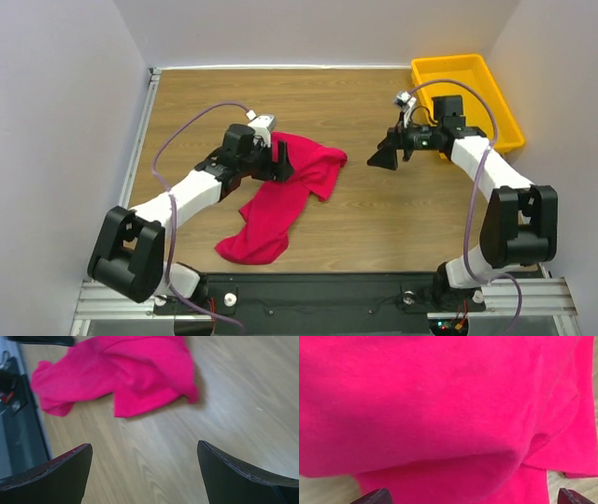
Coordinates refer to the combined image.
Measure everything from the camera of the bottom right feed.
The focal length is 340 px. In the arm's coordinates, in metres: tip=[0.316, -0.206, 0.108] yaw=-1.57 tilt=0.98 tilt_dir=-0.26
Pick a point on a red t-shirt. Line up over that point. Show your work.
Red t-shirt: pixel (434, 403)
Where the gripper would land: (448, 491)
Error right in the picture ≈ -0.019 m
Error up in the picture ≈ 0.040 m
Picture right, in the arm's axes = (cos(yaw), sin(yaw)) = (cos(-1.57), sin(-1.57)) = (0.001, -1.000)
Picture up, in the arm's axes = (-sin(yaw), cos(yaw)) = (1.000, 0.001)
Move = error right * picture right + error up * picture up = -0.019 * (0.001, -1.000) + 0.040 * (1.000, 0.001) = (0.040, 0.019) m
Goal = tip + move = (0.316, -0.206) + (0.040, 0.019) = (0.356, -0.187) m
Distance to move = sqrt(0.040^2 + 0.019^2) = 0.044 m
Lined up before the move (within 0.02 m)? 0.044 >= 0.02, so no
